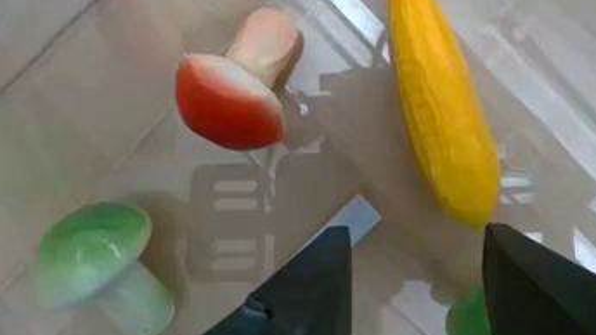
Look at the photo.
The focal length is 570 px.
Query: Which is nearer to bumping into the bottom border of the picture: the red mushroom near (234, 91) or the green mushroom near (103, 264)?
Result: the green mushroom
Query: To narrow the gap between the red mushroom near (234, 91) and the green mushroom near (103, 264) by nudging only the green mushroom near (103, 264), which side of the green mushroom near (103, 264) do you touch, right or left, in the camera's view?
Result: left
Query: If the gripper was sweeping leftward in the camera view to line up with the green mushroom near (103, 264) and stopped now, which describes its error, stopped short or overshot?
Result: stopped short
